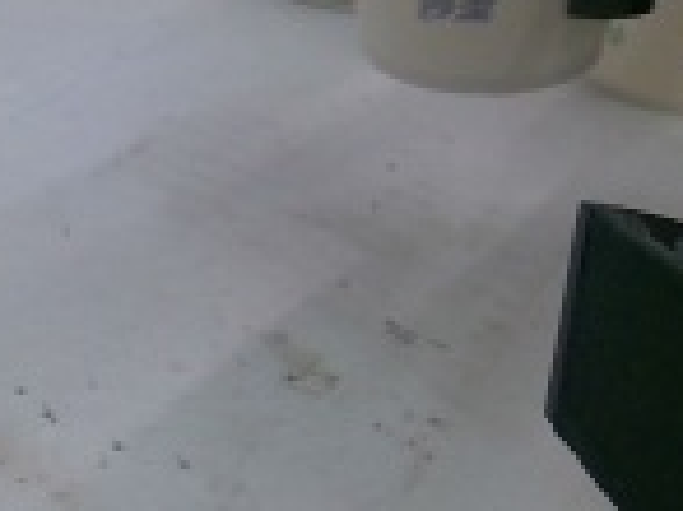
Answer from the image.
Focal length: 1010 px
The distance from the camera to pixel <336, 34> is 412 mm.
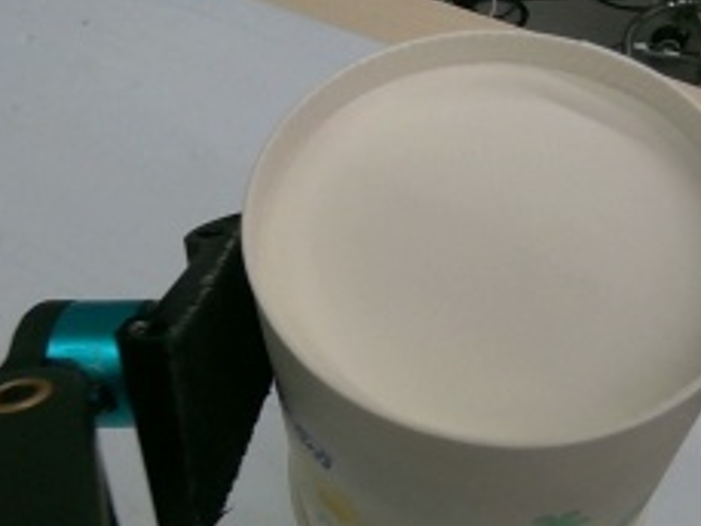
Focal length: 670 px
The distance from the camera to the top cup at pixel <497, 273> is 81 mm.
